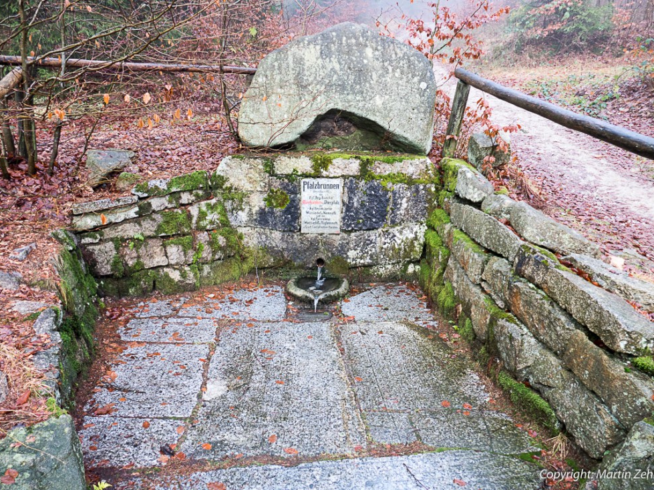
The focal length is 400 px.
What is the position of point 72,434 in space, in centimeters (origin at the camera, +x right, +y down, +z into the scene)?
(-131, 97, 204)

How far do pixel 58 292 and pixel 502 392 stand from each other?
3.53m

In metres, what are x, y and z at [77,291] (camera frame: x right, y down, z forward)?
(-2.23, 0.41, 3.55)

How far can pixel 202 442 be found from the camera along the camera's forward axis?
2.62 metres

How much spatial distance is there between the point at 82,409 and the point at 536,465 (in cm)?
304

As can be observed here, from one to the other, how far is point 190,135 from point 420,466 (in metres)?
5.05

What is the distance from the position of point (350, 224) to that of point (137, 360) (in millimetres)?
2685

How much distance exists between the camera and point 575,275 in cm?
265

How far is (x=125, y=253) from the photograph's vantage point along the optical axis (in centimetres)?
425

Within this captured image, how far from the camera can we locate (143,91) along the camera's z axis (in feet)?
26.1

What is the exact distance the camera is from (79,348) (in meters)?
3.14

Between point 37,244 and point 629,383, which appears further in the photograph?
point 37,244

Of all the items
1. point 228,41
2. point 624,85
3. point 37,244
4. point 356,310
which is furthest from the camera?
point 624,85

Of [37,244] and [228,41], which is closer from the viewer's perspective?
[37,244]

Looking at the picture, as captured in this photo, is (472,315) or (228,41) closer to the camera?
(472,315)

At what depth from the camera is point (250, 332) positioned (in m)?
3.91

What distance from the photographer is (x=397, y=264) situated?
5.03 metres

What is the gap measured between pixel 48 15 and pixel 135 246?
230 inches

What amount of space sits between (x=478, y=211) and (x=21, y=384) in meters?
3.66

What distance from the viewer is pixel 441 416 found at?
292cm

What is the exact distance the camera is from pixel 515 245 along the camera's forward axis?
3164 mm

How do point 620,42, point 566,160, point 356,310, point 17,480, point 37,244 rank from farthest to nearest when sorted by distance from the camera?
1. point 620,42
2. point 566,160
3. point 356,310
4. point 37,244
5. point 17,480

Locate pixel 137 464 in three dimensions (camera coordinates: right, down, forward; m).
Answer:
(-1.15, 1.34, 2.43)
